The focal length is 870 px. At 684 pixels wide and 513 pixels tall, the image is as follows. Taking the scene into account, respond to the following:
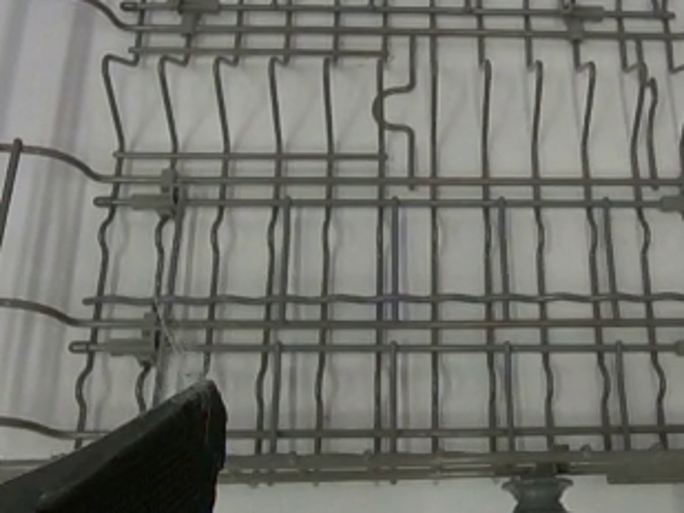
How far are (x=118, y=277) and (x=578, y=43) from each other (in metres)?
0.297

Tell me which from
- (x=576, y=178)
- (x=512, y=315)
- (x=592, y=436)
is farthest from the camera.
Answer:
(x=576, y=178)

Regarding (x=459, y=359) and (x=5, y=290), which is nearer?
(x=459, y=359)

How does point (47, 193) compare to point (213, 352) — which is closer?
point (213, 352)

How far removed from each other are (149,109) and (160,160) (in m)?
0.035

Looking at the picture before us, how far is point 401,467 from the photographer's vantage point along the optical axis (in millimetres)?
399

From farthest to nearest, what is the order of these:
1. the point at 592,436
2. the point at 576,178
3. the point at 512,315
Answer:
the point at 576,178 → the point at 512,315 → the point at 592,436

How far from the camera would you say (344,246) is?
0.474 m

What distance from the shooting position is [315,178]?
489 millimetres

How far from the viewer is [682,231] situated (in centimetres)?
46.1

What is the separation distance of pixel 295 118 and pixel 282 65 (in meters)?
0.037

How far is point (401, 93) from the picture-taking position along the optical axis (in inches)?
20.08

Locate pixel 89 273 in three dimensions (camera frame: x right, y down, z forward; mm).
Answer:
(-131, 9, 483)

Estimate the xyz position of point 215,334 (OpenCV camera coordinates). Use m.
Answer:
(-0.063, 0.040, 0.459)

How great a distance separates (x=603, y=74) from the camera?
1.652 ft

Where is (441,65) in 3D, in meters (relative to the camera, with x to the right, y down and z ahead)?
(0.060, -0.114, 0.515)

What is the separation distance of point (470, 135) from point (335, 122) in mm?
78

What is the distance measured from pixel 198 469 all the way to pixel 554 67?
42.5 cm

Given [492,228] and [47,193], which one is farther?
[47,193]

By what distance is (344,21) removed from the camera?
20.95 inches

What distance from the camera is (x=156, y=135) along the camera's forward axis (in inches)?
20.12

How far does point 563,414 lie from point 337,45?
0.255 m

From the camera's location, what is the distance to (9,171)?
1.511ft
